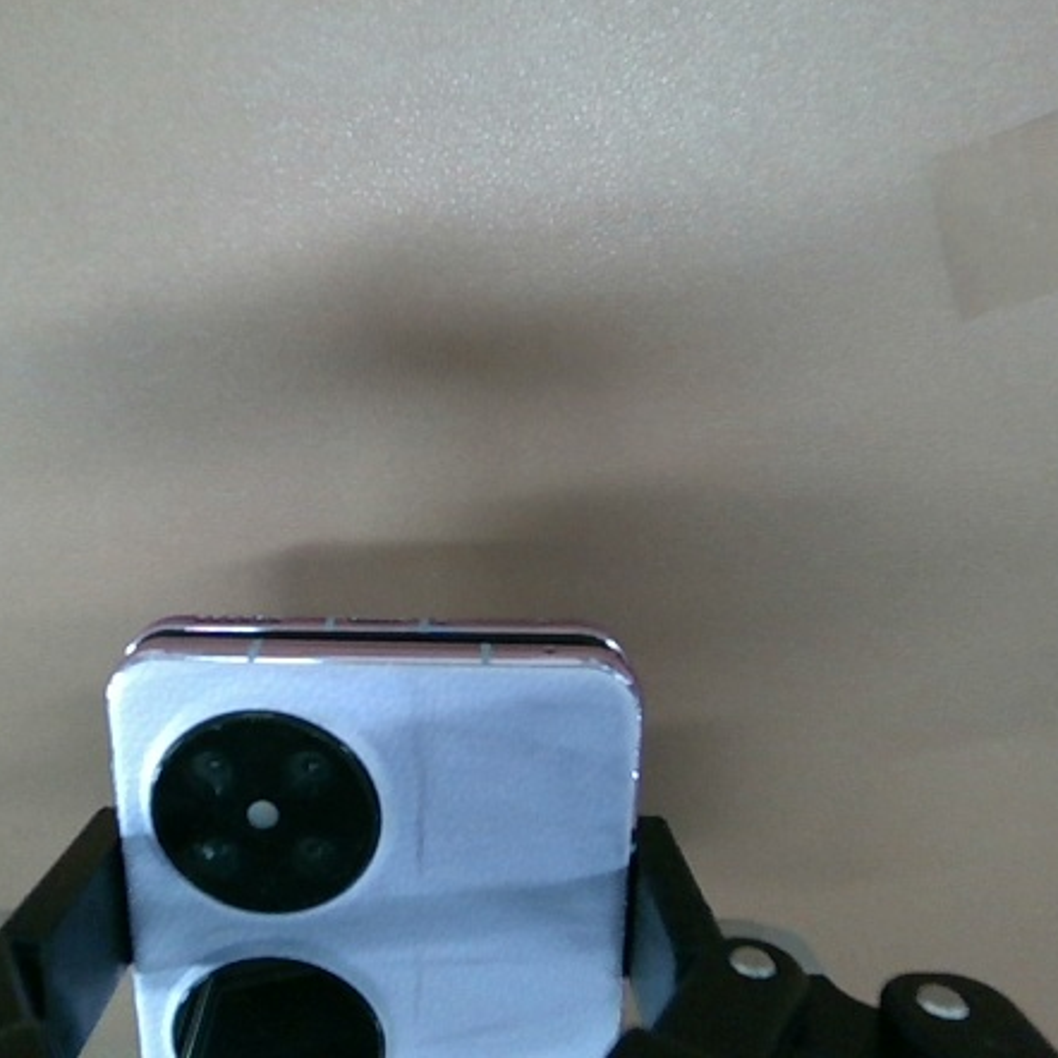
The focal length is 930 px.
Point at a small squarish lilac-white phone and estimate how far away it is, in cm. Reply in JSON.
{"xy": [381, 807], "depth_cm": 12.9}
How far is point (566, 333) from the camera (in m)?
0.17
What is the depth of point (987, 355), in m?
0.17
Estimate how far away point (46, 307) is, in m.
0.18
